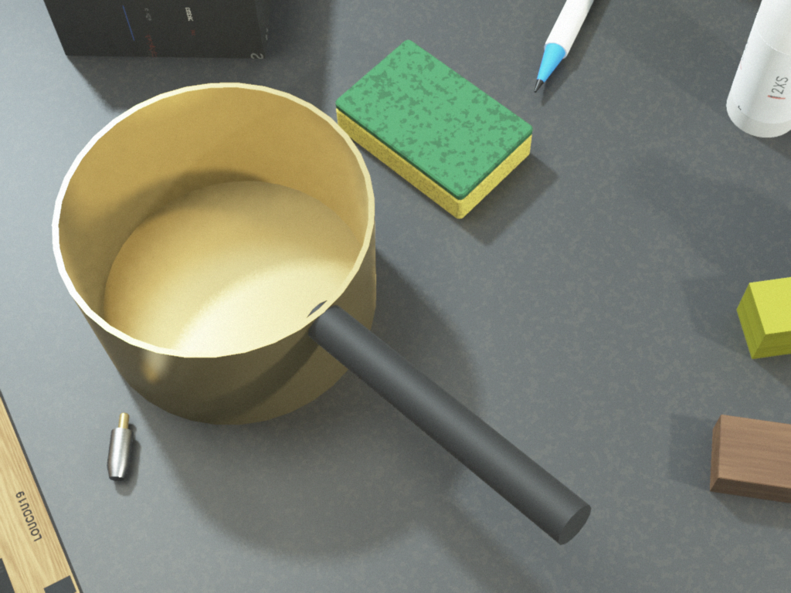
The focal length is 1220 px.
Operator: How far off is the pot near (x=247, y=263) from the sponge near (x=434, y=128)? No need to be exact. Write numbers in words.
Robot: Fourteen centimetres
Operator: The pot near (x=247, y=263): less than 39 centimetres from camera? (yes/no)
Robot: No
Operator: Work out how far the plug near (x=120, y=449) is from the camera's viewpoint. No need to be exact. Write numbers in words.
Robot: Sixty-seven centimetres
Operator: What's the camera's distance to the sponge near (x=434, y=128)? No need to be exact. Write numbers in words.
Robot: Seventy-five centimetres
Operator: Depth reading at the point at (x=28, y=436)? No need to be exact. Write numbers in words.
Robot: Sixty-nine centimetres
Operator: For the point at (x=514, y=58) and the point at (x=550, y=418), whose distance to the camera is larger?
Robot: The point at (x=514, y=58)
